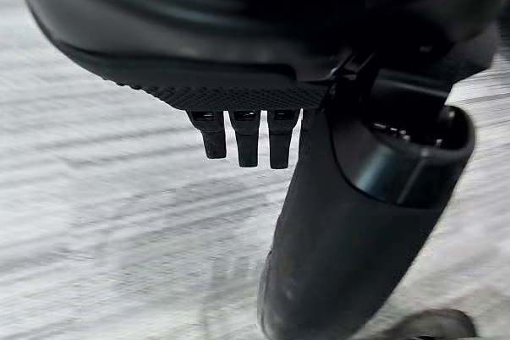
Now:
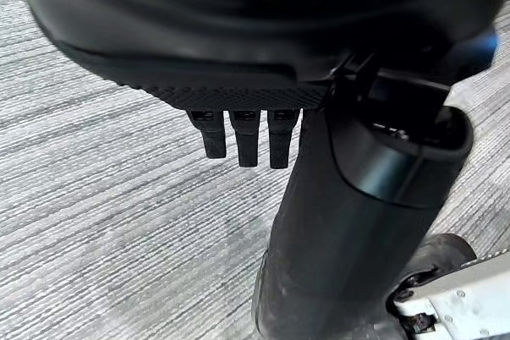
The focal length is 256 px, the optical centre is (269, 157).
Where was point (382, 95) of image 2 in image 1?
on the gripper
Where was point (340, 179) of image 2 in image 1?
on the gripper
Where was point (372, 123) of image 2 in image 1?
on the gripper
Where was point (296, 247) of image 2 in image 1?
on the gripper
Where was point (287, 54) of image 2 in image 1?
on the gripper
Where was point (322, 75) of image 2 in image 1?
on the gripper
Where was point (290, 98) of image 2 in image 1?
on the gripper
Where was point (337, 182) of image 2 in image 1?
on the gripper
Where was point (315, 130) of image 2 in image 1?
on the gripper
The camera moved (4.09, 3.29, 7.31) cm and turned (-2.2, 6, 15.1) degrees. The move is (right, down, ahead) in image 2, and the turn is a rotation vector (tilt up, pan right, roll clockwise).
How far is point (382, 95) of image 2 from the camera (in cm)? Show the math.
Match in image 1: it moves with the camera, so can't triangulate
Estimated depth ≈ 5.8 cm
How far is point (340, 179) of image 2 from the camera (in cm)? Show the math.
Match in image 1: it moves with the camera, so can't triangulate
Estimated depth ≈ 6.3 cm
